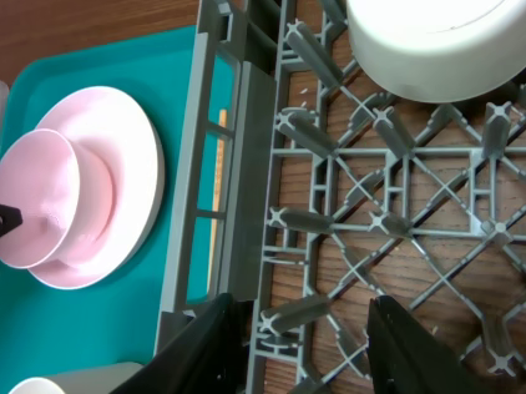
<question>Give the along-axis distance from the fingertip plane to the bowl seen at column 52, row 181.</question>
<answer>About 10.7 inches.</answer>
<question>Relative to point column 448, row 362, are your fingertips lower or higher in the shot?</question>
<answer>Higher.</answer>
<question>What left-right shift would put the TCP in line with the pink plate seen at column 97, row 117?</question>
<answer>7.9 inches to the left.</answer>
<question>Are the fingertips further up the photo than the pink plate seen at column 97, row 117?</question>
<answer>No.</answer>
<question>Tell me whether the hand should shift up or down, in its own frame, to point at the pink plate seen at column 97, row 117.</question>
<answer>Down.</answer>
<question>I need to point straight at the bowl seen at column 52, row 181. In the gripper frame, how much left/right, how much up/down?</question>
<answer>9.5 inches to the left; 4.0 inches down.</answer>
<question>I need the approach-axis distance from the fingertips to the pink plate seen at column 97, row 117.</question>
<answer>About 12.0 inches.</answer>
